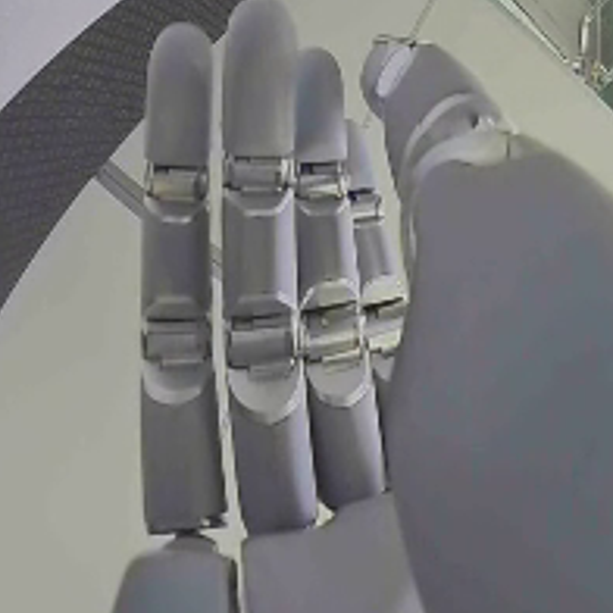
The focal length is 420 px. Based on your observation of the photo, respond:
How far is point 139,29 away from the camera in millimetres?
313

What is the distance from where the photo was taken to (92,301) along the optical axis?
82.9cm

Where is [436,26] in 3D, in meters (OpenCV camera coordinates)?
(0.345, -0.651, 1.078)

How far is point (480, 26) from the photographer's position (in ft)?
3.443

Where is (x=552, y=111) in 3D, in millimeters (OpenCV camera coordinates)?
(702, -461, 1039)

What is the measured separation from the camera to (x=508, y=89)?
3.457 ft

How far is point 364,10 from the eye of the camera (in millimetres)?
1073

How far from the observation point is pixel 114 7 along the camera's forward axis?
0.268 meters

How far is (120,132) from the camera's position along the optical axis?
386 millimetres

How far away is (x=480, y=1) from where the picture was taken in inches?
40.92

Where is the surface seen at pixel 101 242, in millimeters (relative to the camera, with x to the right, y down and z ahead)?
(-406, -86, 814)

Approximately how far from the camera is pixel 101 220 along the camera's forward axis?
2.657 feet
